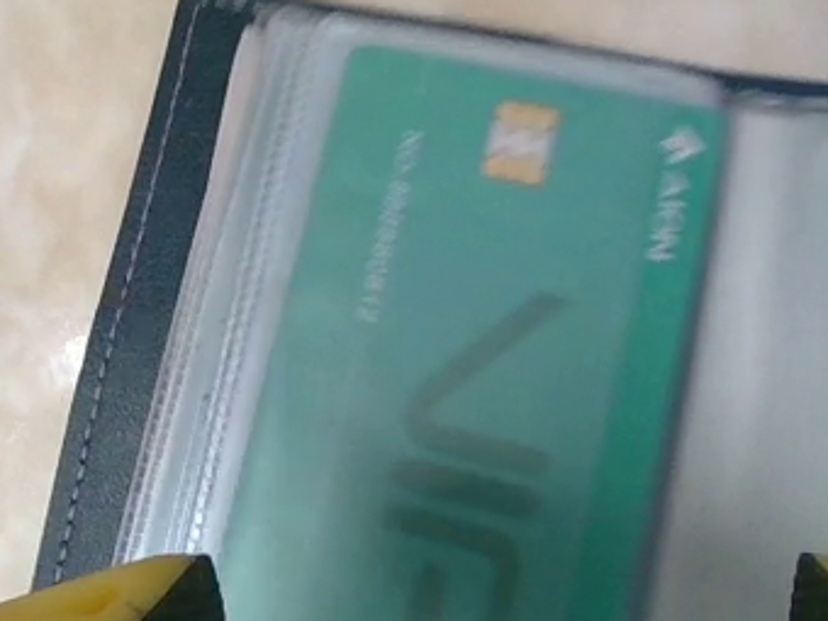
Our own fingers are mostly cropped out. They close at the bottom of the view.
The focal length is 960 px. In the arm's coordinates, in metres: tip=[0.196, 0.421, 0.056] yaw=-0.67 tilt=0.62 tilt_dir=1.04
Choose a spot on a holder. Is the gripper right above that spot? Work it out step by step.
Holder: at (127, 378)
Where the gripper would land: (533, 553)
Gap right in the picture ≈ -0.059 m
Gap up in the picture ≈ 0.023 m
Picture right, in the arm's axes = (cos(yaw), sin(yaw)) = (cos(-0.67), sin(-0.67)) = (0.784, -0.621)
Picture up, in the arm's axes = (-sin(yaw), cos(yaw)) = (0.621, 0.784)
Move = gap right × picture right + gap up × picture up = -0.059 × (0.784, -0.621) + 0.023 × (0.621, 0.784) = (-0.032, 0.055) m
Goal = tip + move = (0.196, 0.421) + (-0.032, 0.055) = (0.164, 0.476) m
Distance to move = √((-0.032)² + 0.055²) = 0.064 m
Lined up (within 0.02 m)? 0.064 ≥ 0.02, so no
